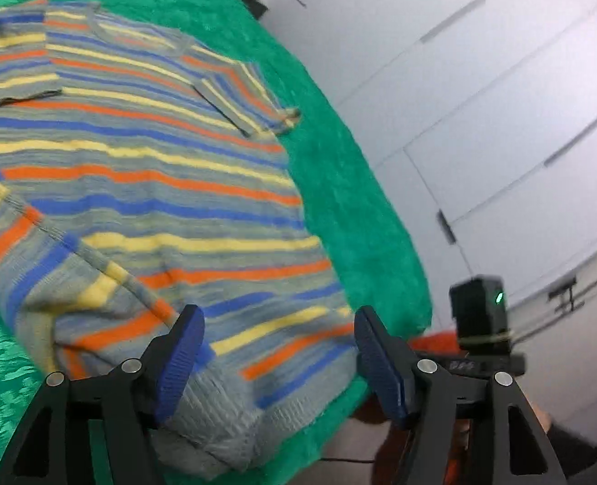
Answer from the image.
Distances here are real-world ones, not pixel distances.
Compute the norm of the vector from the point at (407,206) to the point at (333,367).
approximately 105.4 cm
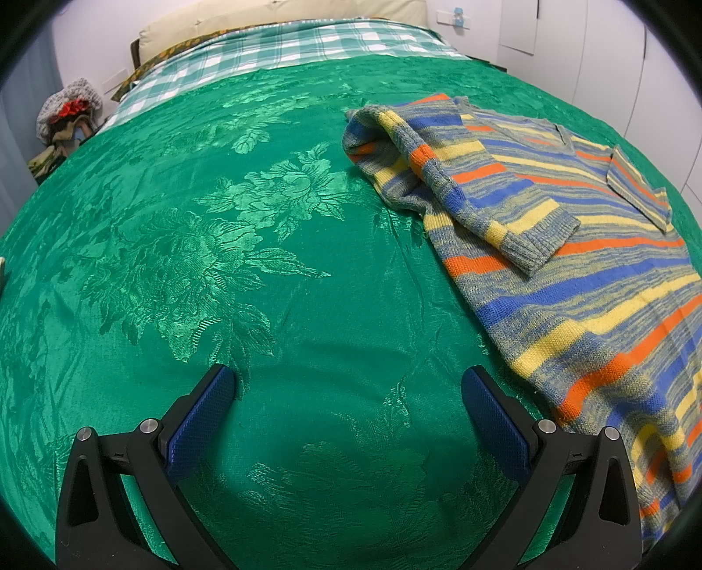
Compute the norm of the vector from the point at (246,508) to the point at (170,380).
approximately 5.9 cm
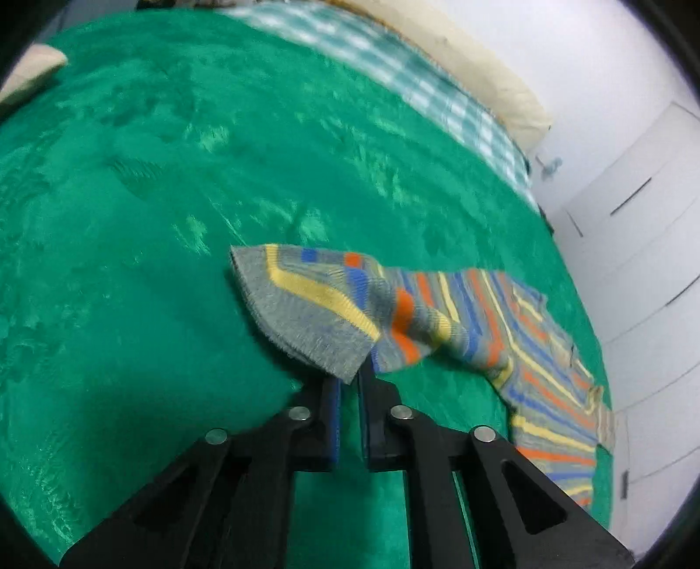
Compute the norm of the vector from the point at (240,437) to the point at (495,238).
approximately 41.6 cm
